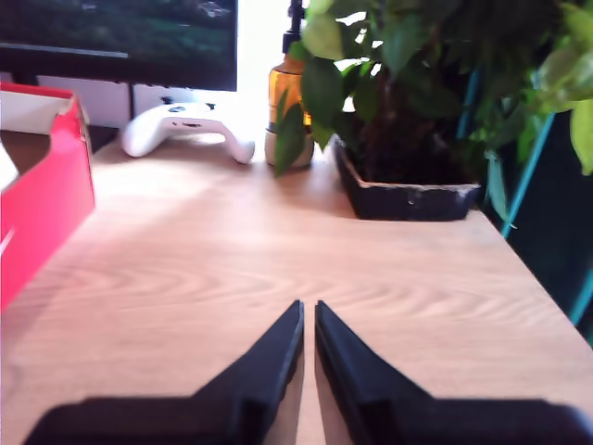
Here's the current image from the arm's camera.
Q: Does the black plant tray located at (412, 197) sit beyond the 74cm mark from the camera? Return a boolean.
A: False
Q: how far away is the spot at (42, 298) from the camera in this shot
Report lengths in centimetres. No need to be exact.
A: Approx. 30cm
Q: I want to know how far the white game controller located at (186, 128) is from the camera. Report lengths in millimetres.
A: Approx. 521mm
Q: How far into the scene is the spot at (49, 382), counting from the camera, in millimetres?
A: Approx. 241mm
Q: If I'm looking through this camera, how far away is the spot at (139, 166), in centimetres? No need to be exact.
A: Approx. 49cm
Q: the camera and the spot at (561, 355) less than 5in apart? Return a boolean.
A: False
